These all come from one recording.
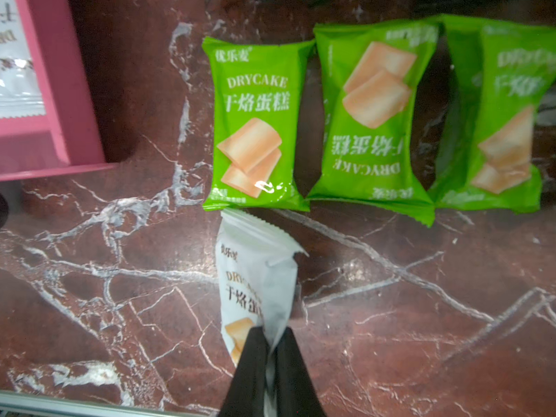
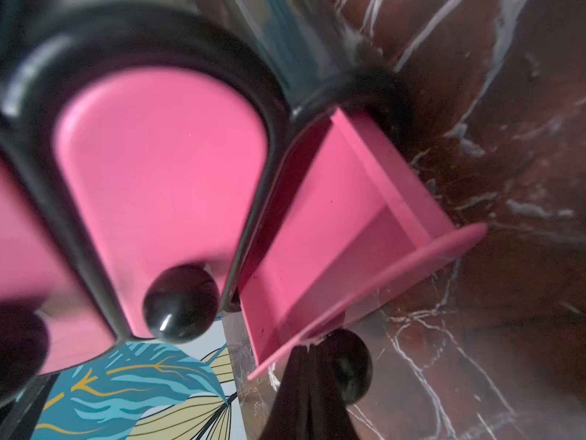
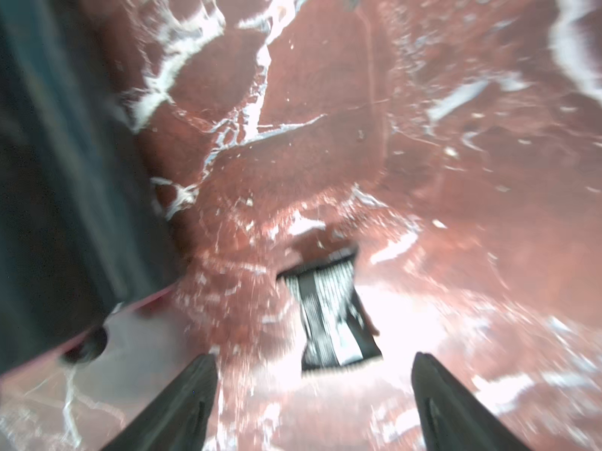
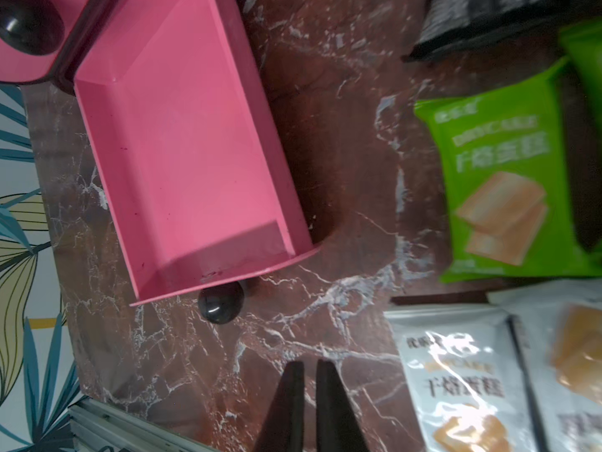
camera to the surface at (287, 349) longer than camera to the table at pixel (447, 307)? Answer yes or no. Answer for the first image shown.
no

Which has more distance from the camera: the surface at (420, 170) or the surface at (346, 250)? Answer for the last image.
surface at (346, 250)

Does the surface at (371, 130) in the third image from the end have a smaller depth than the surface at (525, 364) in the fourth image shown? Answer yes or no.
yes

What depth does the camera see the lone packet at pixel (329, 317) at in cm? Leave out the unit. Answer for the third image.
14.7

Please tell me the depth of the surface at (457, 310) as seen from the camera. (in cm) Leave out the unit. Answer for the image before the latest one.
15.5

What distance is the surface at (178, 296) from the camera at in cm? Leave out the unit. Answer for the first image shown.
14.3

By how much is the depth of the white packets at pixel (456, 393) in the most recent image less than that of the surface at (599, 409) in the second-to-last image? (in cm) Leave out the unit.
2.0

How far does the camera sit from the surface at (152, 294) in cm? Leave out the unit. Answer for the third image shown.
15.8

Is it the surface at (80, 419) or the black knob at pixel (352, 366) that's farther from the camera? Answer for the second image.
surface at (80, 419)

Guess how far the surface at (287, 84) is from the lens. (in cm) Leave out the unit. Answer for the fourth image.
17.1

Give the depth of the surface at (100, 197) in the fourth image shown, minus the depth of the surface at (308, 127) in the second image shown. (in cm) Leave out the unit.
26.7

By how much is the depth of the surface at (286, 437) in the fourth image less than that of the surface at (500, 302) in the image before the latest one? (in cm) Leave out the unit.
8.4

